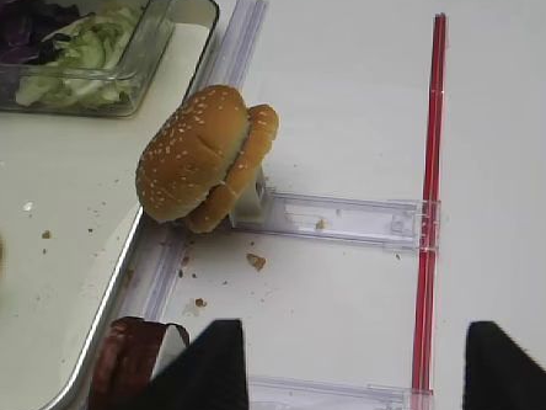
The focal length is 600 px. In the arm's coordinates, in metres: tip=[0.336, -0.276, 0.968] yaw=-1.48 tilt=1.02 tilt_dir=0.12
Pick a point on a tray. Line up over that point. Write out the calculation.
Tray: at (51, 179)
Where the gripper would land: below the image
Gap right in the image ≈ -0.225 m
Gap up in the image ≈ 0.222 m
Image right, in the arm's axes = (cos(yaw), sin(yaw)) = (cos(-1.48), sin(-1.48)) = (0.091, -0.996)
Image up, in the arm's axes = (-sin(yaw), cos(yaw)) = (0.996, 0.091)
Move = gap right * image right + gap up * image up = -0.225 * (0.091, -0.996) + 0.222 * (0.996, 0.091) = (0.201, 0.244) m
Goal = tip + move = (0.336, -0.276) + (0.201, 0.244) = (0.537, -0.032) m
Length of the move = sqrt(0.201^2 + 0.244^2) = 0.316 m
Already lined up (within 0.02 m)? 0.316 >= 0.02, so no
